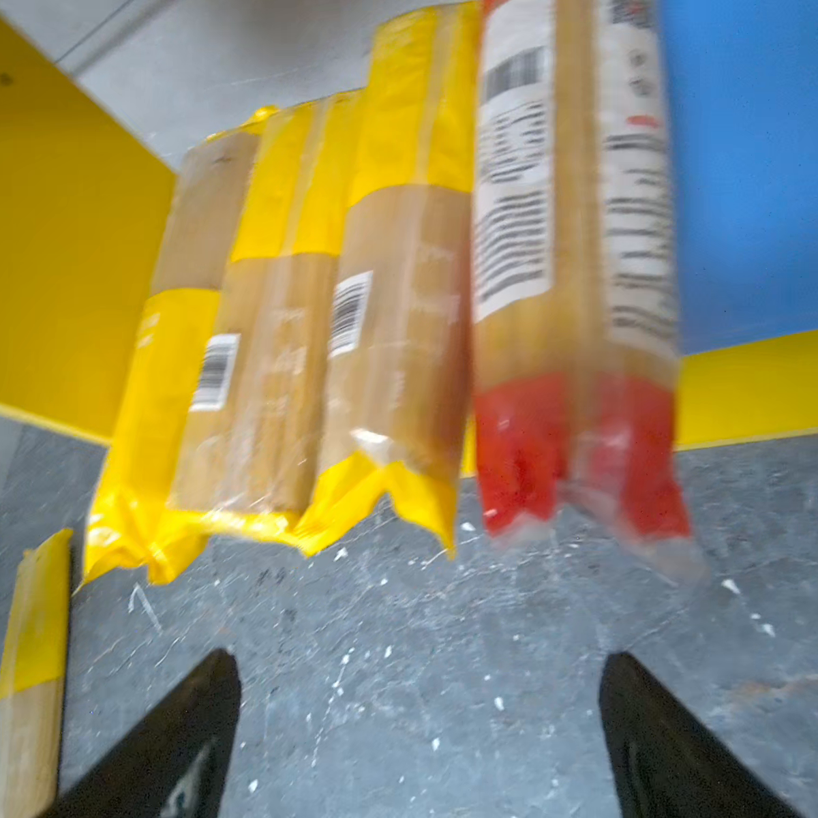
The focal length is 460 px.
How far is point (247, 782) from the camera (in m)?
0.346
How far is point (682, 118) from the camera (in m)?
0.203
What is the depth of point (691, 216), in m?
0.187
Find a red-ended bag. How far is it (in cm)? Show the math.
Pixel: (574, 283)
Edges: (472, 287), (677, 276)
Size in the image = √((677 − 472)² + (287 − 276)²) = 205 px
Real size ≈ 7.2 cm
Distance = focal length × real size ÷ size in the image = 460 × 7.2 ÷ 205 = 16.2 cm
